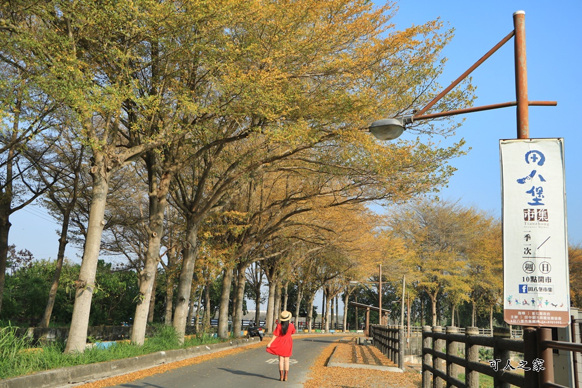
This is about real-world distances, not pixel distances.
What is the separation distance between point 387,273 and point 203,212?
94.6 ft

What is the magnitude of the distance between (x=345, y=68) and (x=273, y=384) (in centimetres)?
930

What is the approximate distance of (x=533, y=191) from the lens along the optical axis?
200 inches

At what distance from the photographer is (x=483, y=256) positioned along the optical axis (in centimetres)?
5019

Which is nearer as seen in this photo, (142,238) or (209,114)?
(209,114)

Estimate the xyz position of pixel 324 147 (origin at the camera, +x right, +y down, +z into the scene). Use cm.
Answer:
(125, -175, 1898)

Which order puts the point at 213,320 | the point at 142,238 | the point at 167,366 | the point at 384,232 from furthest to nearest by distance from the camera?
the point at 213,320, the point at 384,232, the point at 142,238, the point at 167,366

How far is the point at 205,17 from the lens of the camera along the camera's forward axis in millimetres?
12570

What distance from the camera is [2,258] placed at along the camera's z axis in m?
19.4

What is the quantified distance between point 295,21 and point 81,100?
667cm

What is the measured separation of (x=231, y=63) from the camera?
45.4 ft

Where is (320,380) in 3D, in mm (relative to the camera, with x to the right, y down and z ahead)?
(700, 4361, 11820)

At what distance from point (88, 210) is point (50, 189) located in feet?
12.2

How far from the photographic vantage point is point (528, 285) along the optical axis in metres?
4.86

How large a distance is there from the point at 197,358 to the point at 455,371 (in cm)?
1083

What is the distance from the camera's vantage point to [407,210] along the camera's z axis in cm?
5250

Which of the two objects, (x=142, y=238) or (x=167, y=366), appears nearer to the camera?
(x=167, y=366)

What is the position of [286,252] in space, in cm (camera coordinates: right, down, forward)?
(-30, 406, 3494)

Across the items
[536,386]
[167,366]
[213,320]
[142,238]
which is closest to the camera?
[536,386]

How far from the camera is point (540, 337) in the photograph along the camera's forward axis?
471 centimetres

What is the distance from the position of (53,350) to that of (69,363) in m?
0.55

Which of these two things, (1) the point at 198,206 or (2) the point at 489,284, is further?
(2) the point at 489,284

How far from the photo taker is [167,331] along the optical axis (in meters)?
17.5
